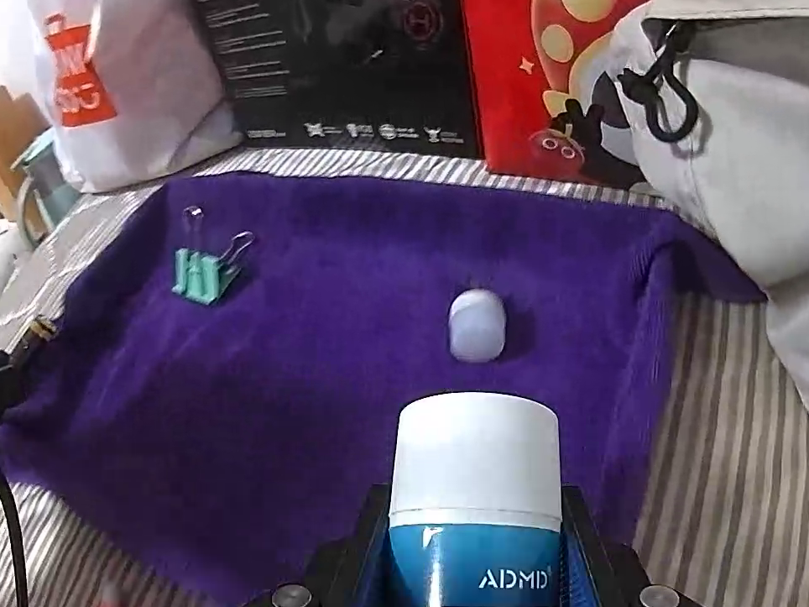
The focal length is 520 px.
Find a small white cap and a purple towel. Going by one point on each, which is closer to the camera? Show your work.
Small white cap: at (476, 454), depth: about 9.6 cm
Purple towel: at (224, 439), depth: about 21.7 cm
Depths: 9.6 < 21.7
Closer: small white cap
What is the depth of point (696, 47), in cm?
14.3
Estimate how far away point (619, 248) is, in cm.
22.1
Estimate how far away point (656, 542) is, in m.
0.17
